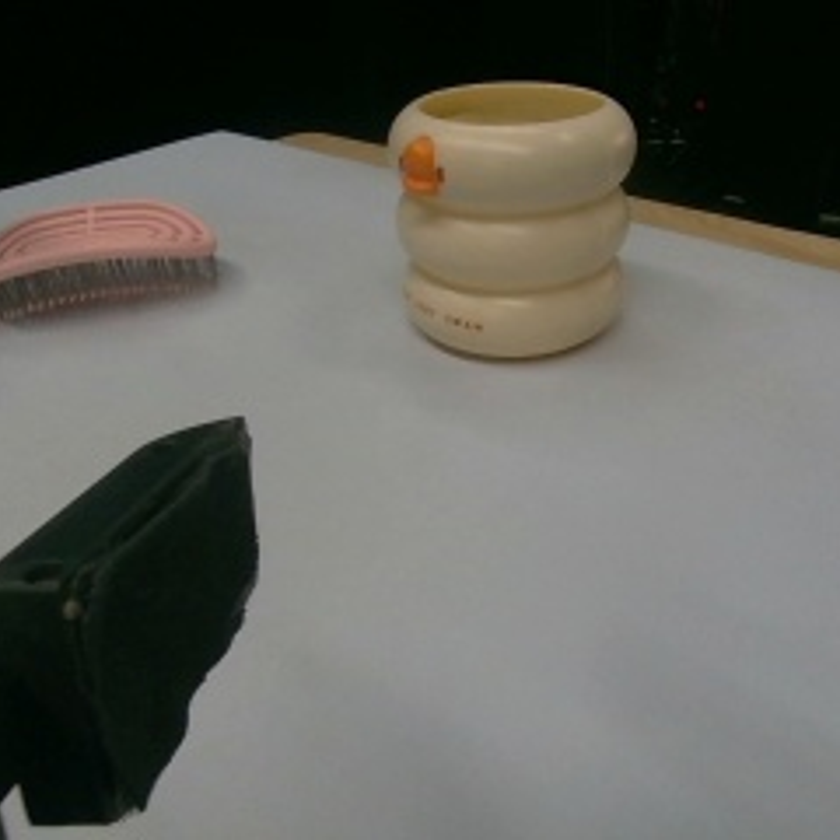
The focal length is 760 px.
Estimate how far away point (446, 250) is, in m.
0.304
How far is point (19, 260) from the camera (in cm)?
36.6
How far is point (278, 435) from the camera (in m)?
0.291
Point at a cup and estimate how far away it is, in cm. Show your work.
Position in the image: (509, 218)
Opposite edges: (400, 220), (628, 220)
Size in the image = 628 − 400 = 228 px
Actual size ≈ 9.4 cm
Distance from the camera = focal length × actual size ÷ size in the image = 760 × 9.4 ÷ 228 = 31.3 cm
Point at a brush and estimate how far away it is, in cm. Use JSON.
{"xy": [89, 257], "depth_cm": 37.2}
